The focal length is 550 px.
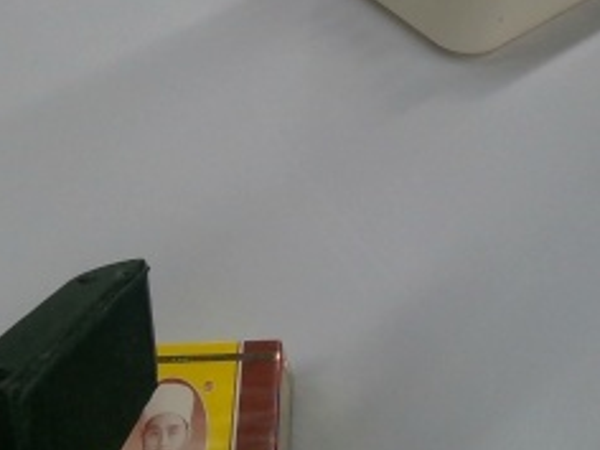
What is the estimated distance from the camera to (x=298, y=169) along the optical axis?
8.69 inches

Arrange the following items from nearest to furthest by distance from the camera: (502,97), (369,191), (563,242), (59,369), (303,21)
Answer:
(59,369)
(563,242)
(369,191)
(502,97)
(303,21)

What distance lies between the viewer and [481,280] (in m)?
0.18

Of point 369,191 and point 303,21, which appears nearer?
point 369,191

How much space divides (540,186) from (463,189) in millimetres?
29

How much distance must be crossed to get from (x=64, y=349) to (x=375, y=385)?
0.11 meters

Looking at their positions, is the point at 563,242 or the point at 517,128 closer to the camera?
the point at 563,242

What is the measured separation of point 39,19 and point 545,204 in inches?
10.63

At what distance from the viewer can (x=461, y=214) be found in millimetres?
199

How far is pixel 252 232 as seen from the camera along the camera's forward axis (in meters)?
0.20

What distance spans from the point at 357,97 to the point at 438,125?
38 millimetres

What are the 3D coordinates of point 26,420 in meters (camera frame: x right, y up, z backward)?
(-0.031, -0.022, -0.064)

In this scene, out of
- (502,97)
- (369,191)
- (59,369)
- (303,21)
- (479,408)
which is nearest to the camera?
(59,369)

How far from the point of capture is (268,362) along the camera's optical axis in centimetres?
14.8

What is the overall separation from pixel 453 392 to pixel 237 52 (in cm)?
18.8

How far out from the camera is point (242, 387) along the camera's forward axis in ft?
0.47

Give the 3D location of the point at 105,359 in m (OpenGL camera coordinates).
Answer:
(-0.028, -0.020, -0.081)

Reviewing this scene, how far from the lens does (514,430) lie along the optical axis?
151mm

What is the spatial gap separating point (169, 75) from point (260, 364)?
6.54 inches

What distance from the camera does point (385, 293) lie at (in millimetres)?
183

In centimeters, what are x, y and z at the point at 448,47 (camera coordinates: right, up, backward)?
(6.6, 7.9, -24.5)

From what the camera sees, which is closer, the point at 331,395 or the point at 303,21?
the point at 331,395

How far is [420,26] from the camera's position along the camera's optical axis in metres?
0.25
